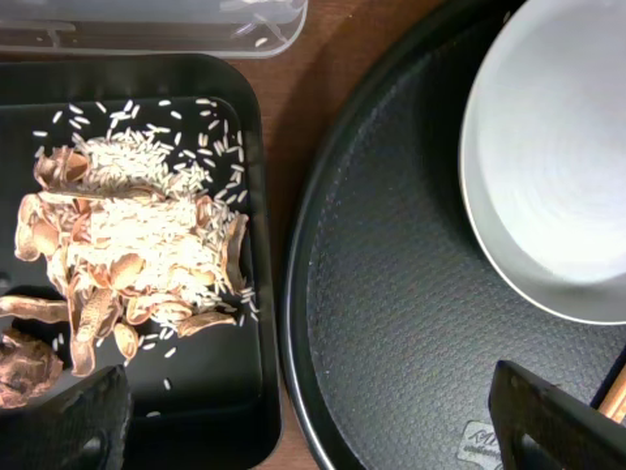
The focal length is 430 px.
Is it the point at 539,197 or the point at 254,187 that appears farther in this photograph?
the point at 539,197

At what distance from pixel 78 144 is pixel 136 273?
0.068 m

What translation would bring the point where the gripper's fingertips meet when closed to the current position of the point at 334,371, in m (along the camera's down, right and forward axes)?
(0.042, 0.013, 0.141)

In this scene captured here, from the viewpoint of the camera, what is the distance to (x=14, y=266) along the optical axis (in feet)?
0.688

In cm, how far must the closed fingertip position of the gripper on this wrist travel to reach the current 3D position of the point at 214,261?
13.3

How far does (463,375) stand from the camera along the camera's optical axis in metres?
0.246

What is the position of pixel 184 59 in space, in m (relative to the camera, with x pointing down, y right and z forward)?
(-0.071, -0.052, 0.170)

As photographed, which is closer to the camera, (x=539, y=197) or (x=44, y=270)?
(x=44, y=270)

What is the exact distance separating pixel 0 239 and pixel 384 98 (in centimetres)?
20.3

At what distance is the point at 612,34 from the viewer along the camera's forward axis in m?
0.223

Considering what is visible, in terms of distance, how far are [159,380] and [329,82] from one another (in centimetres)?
18.0

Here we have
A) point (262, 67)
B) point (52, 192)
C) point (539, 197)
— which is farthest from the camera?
point (539, 197)

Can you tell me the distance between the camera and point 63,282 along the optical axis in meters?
0.208

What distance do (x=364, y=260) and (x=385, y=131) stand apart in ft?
0.226

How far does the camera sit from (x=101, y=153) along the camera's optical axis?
204 mm

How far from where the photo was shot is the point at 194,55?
168 mm

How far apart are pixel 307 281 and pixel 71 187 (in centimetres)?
12.4

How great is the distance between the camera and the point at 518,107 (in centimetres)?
22.3

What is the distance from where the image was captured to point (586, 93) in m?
0.226

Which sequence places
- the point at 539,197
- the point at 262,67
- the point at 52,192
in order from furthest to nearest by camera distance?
the point at 539,197
the point at 262,67
the point at 52,192

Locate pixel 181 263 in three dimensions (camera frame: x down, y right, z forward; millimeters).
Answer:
(14, -66, 212)

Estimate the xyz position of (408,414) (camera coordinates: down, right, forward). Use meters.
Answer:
(0.105, 0.056, 0.246)

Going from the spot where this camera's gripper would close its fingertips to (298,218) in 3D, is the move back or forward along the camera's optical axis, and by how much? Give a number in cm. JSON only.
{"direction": "forward", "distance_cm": 10.9}

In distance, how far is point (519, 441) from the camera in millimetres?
83

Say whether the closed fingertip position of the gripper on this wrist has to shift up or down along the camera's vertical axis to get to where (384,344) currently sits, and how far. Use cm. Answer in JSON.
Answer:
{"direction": "down", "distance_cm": 2.7}

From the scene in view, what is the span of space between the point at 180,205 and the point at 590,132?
8.75 inches
